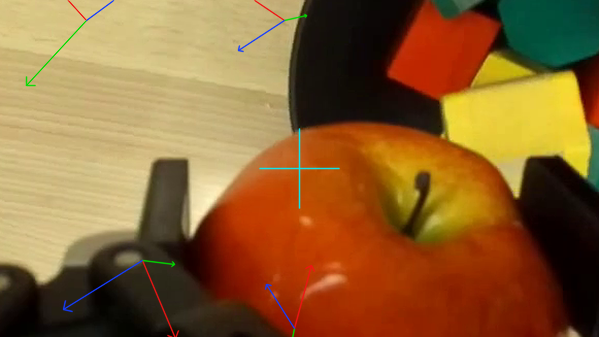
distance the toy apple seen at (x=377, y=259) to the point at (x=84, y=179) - 24.2 centimeters
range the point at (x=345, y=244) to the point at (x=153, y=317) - 4.6 centimeters
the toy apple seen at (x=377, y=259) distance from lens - 13.4 centimeters
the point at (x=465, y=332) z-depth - 13.0 centimeters
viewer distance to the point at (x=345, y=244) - 13.4 centimeters
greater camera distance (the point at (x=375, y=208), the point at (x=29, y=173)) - the point at (x=29, y=173)
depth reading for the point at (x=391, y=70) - 27.1 centimeters
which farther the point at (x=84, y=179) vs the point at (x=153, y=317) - the point at (x=84, y=179)
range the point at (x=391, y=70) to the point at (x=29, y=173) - 18.2 centimeters
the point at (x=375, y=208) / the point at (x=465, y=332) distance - 2.8 centimeters
